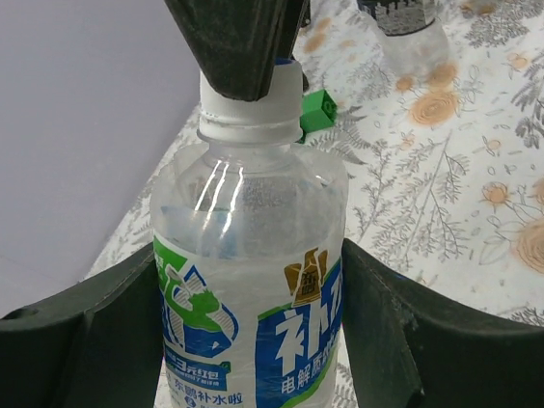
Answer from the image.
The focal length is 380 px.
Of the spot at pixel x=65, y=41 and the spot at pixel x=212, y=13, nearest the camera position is the spot at pixel x=212, y=13.
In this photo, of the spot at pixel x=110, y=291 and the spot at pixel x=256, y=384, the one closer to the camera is the spot at pixel x=110, y=291.
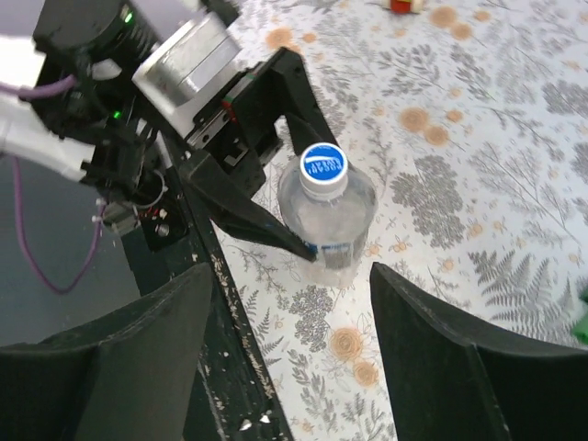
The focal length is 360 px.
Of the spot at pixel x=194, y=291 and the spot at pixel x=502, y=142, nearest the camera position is the spot at pixel x=194, y=291.
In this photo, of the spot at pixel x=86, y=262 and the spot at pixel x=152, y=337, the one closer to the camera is the spot at pixel x=152, y=337.
